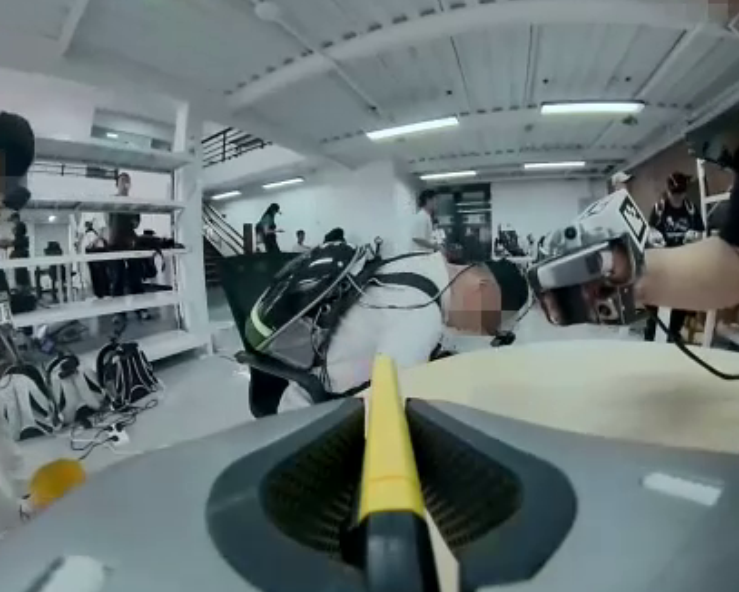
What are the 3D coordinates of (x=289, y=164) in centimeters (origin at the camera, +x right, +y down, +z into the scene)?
(-151.8, -243.1, 466.4)

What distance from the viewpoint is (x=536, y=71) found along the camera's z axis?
2.074 metres

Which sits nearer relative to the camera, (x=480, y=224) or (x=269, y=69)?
(x=269, y=69)

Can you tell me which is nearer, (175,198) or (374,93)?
(175,198)

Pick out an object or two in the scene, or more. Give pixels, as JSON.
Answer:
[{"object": "knife", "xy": [385, 445]}]

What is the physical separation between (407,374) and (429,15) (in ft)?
8.579

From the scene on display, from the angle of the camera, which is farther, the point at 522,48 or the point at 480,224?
the point at 480,224

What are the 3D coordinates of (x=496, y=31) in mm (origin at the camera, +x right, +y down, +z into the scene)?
(1105, -2289, 1610)

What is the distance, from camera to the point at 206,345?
2.500 metres

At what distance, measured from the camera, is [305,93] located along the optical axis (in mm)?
2730

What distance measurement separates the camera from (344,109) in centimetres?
320.1

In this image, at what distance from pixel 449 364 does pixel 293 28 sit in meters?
2.735

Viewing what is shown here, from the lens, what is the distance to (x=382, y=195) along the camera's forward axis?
192.27 inches

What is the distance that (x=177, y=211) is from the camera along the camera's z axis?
7.896 ft

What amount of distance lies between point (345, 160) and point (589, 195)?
5258 mm

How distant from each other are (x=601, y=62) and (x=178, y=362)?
514.6cm

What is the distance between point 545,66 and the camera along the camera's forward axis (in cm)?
195.5

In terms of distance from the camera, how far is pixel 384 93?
9.331ft
